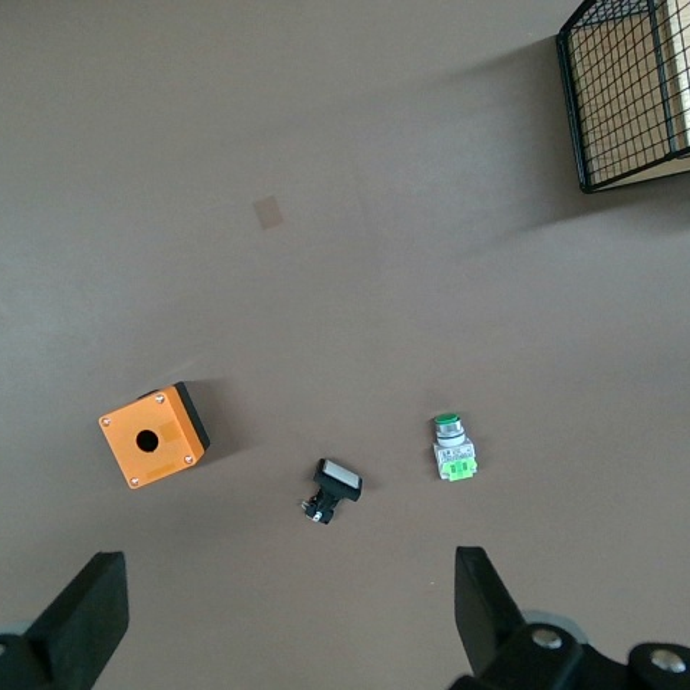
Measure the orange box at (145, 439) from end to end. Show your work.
Real span ≈ 8.9 cm
Edge pixels: (113, 455), (198, 416)
Apparent span = √((198 − 113)² + (455 − 416)²) = 94 px
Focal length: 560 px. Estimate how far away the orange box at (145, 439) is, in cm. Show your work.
Depth = focal length × real span / apparent span = 560 × 8.9 / 94 = 53.0 cm
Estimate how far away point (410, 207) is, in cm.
56.5
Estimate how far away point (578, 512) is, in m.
0.602
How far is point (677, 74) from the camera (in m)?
0.394
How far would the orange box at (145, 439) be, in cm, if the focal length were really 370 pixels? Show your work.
Depth = focal length × real span / apparent span = 370 × 8.9 / 94 = 35.0 cm
